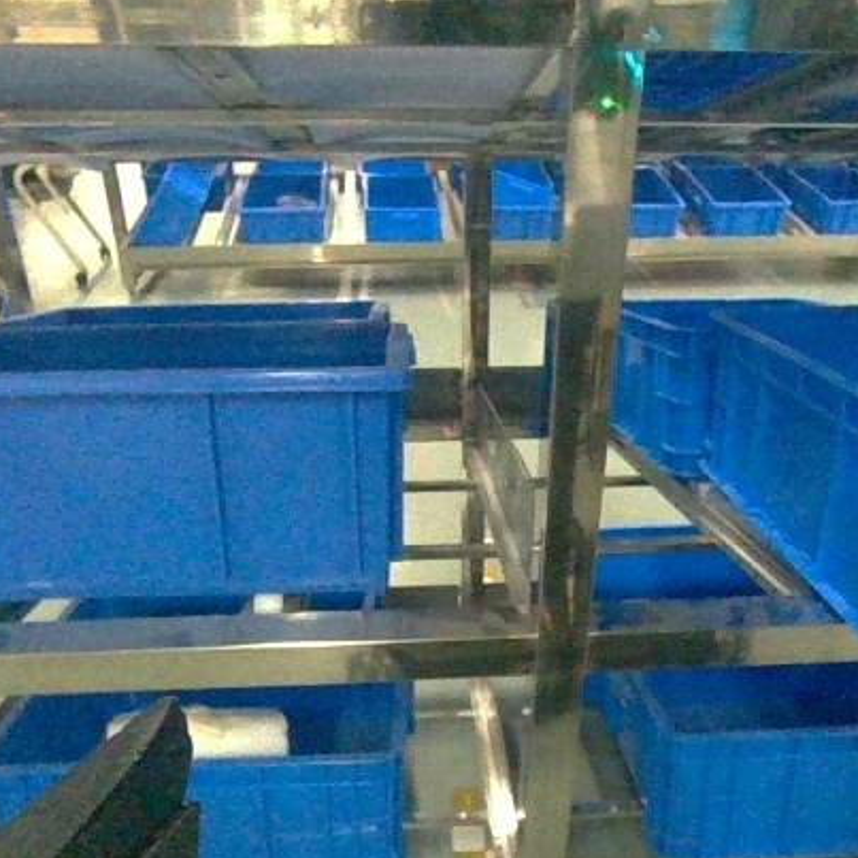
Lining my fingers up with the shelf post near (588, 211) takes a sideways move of 0.058 meters right.
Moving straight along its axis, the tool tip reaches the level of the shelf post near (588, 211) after 0.420 meters.
